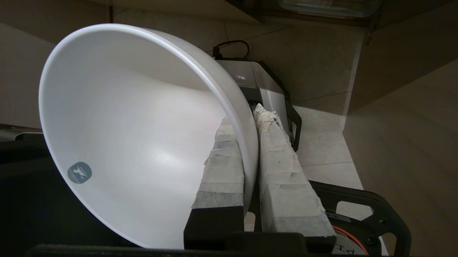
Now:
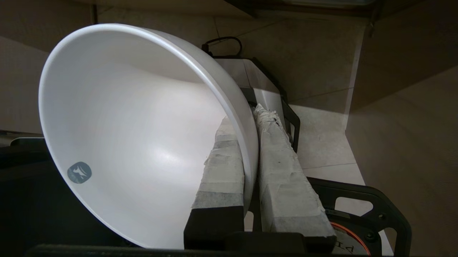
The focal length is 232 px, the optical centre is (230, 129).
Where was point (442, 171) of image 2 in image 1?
[418, 156]
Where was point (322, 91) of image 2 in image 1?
[323, 93]
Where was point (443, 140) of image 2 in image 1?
[420, 131]
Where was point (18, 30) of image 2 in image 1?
[43, 28]
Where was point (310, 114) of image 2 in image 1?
[311, 115]
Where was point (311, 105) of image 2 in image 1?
[312, 106]
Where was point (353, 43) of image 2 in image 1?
[352, 50]
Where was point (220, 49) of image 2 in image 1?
[229, 52]
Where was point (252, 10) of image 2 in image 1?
[260, 17]
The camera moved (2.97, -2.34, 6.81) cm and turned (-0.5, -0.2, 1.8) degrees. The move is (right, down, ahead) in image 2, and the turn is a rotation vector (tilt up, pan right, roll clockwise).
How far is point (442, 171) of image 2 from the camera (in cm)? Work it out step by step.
Same point in image 1: (418, 156)
Lens distortion: small
With the camera's turn undone = (418, 156) rotated by (0.5, 0.2, -1.8) degrees = (420, 148)
Disparity in y = 148 - 171 = -23 px
Pixels from centre = 148 - 129 = 19 px
Depth = (focal length × move down - pixels from centre × move ahead) / disparity = (232 × (-2.34) - 19 × 6.81) / (-23) = (-542.88 - 129.39) / (-23) = -672.27 / (-23) = 29.2 cm
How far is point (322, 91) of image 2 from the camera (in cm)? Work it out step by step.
Same point in image 1: (323, 93)
Lens distortion: small
With the camera's turn undone = (323, 93) rotated by (0.5, 0.2, -1.8) degrees = (323, 88)
Disparity in y = 88 - 91 = -3 px, too small to triangulate
Depth ≈ 96.5 cm
